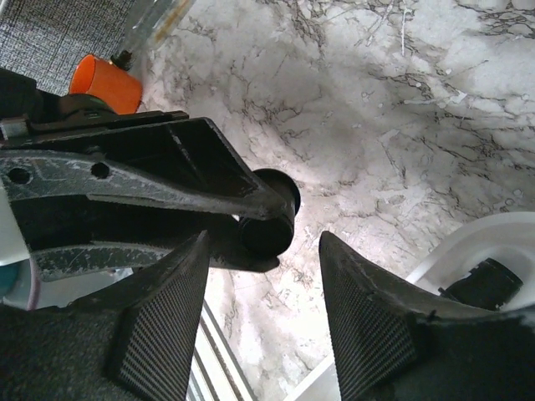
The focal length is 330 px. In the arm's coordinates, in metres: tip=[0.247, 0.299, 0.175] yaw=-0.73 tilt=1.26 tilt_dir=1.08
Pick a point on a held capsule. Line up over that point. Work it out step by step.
Held capsule: at (269, 224)
Where the gripper would land: (256, 242)
Gap right in the picture: about 0.010 m
Gap up in the picture: about 0.006 m
Picture right, in the arm's axes = (cos(yaw), sin(yaw)) = (cos(-0.73), sin(-0.73)) = (0.745, -0.667)
Picture up, in the arm's axes = (-sin(yaw), cos(yaw)) = (0.667, 0.745)
Move = gap right * picture right + gap up * picture up = 0.010 * (0.745, -0.667) + 0.006 * (0.667, 0.745) = (0.011, -0.002) m
Goal = tip + move = (0.247, 0.299) + (0.011, -0.002) = (0.258, 0.297) m
Distance to move = sqrt(0.011^2 + (-0.002)^2) = 0.011 m
Lined up already (within 0.02 m)? 0.011 < 0.02, so yes
